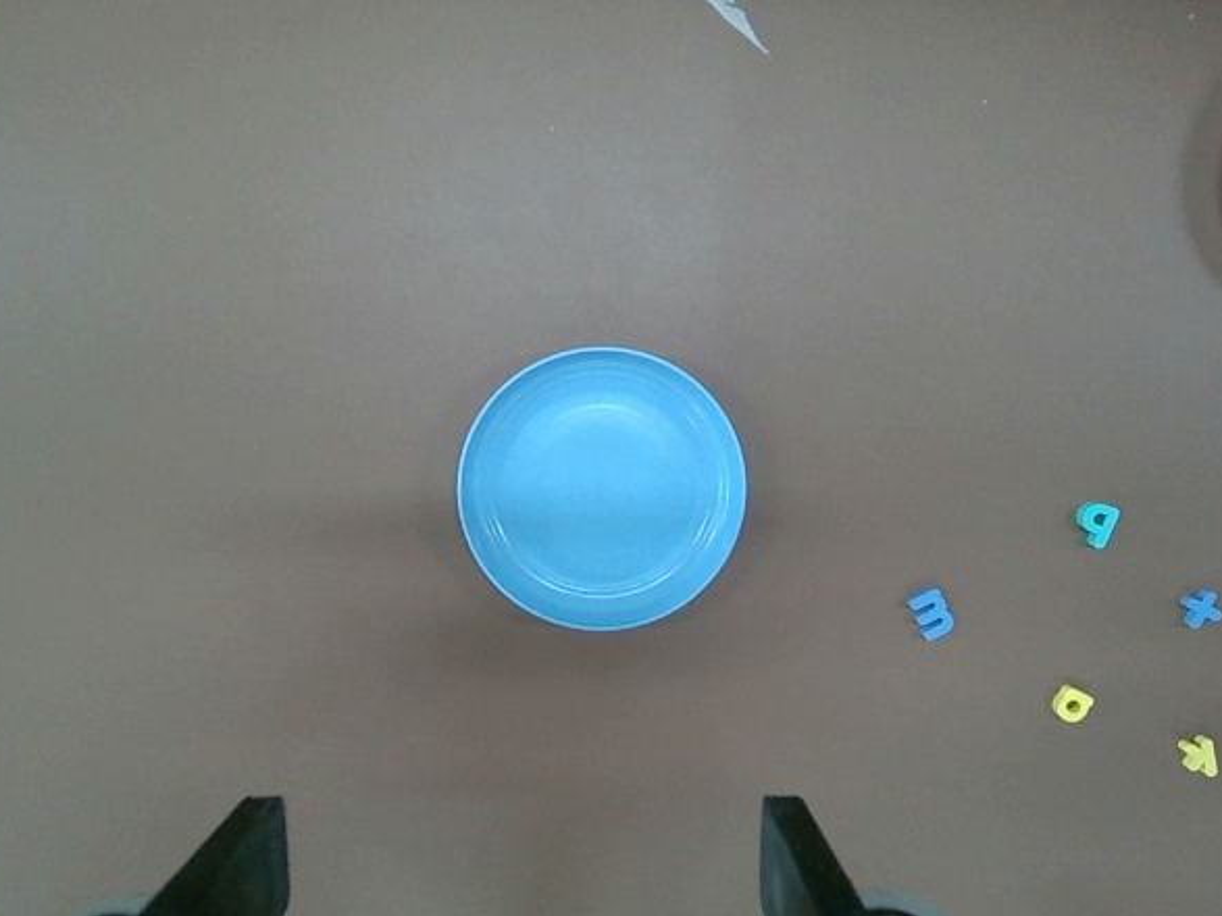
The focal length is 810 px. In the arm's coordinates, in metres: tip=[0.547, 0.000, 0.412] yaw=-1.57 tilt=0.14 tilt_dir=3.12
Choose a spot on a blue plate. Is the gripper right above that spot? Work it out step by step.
Blue plate: pixel (600, 463)
Spot straight below the gripper: (563, 462)
Error right in the picture ~ 0.026 m
Error up in the picture ~ -0.001 m
Picture right, in the arm's axes = (cos(yaw), sin(yaw)) = (cos(-1.57), sin(-1.57)) = (0.001, -1.000)
Picture up, in the arm's axes = (-sin(yaw), cos(yaw)) = (1.000, 0.001)
Move = error right * picture right + error up * picture up = 0.026 * (0.001, -1.000) + (-0.001) * (1.000, 0.001) = (-0.001, -0.026) m
Goal = tip + move = (0.547, 0.000) + (-0.001, -0.026) = (0.546, -0.026) m
Distance to move = sqrt((-0.001)**2 + (-0.026)**2) = 0.026 m
Lined up (within 0.02 m)? 0.026 >= 0.02, so no
